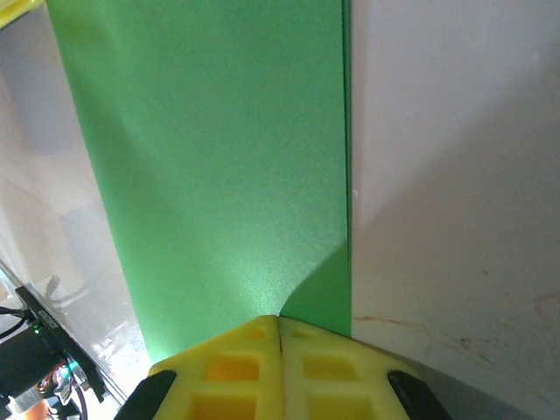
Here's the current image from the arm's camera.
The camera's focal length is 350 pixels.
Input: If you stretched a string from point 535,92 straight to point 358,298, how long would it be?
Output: 1.8 inches.
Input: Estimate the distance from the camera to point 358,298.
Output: 2.7 inches.
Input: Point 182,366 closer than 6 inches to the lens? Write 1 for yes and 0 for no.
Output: 1
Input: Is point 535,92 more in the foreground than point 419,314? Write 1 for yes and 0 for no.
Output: 1
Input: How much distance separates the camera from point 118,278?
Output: 6.5 inches.
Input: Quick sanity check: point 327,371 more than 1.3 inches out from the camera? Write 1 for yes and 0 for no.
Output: 1
